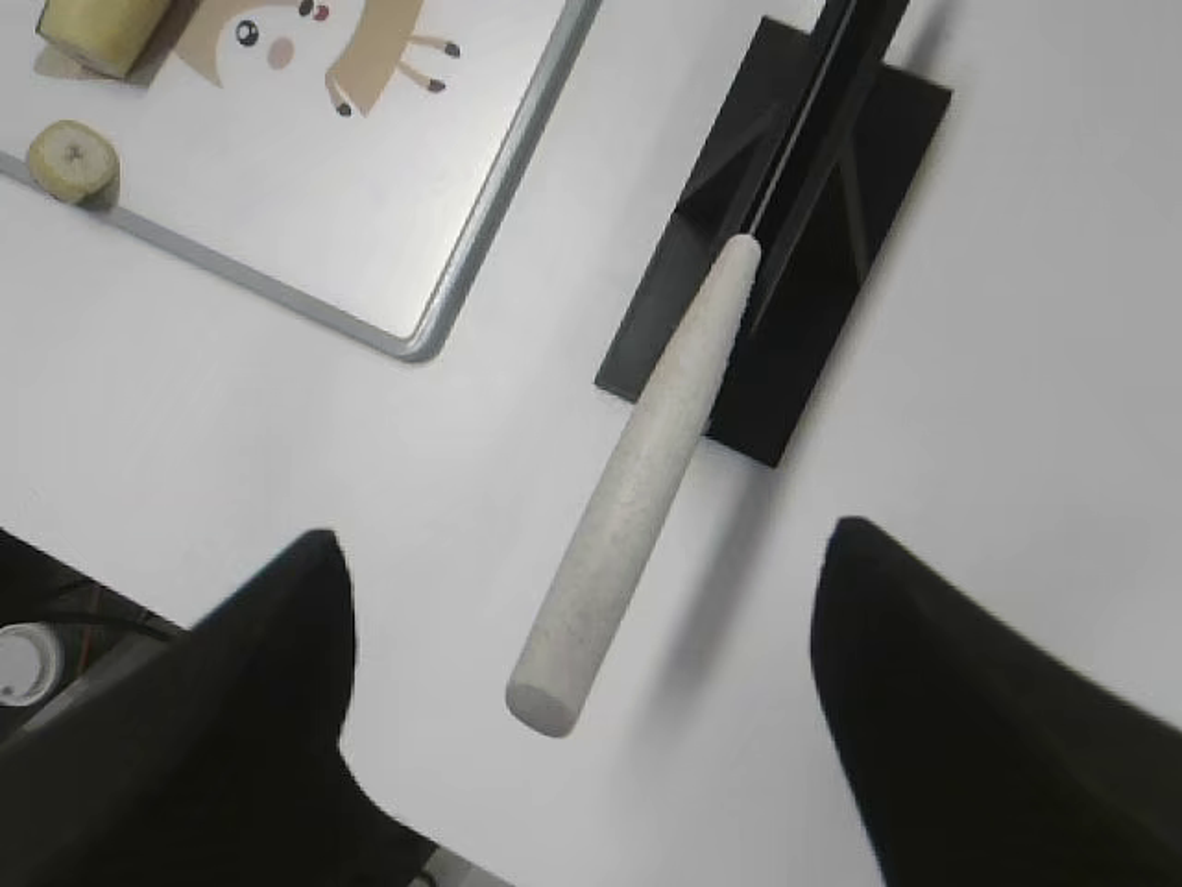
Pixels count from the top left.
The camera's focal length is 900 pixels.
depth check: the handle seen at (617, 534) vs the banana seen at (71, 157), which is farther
The banana
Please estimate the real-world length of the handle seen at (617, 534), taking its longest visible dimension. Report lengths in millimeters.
About 128 millimeters
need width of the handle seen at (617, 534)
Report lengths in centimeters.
About 1.7 centimeters
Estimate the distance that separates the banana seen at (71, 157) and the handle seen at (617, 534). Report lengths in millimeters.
About 293 millimeters
